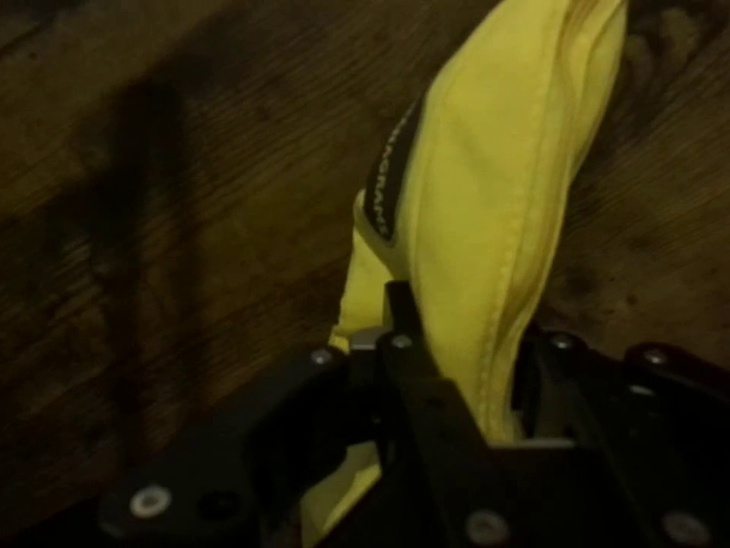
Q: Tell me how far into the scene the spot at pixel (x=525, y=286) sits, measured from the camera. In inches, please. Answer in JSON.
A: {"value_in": 5.8}
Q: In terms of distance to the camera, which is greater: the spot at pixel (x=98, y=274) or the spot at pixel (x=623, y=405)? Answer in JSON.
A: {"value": "spot at pixel (x=98, y=274)"}
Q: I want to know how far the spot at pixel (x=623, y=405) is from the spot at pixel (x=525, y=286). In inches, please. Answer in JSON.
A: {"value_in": 2.1}
